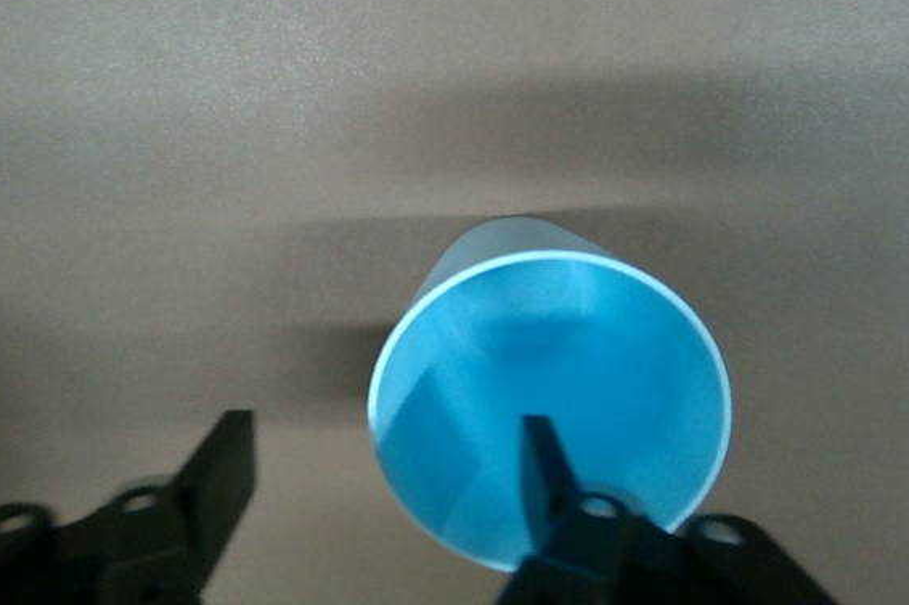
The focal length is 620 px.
The separation between the fingertips and the light-blue cup located at (x=529, y=323) measures 7.3 centimeters.
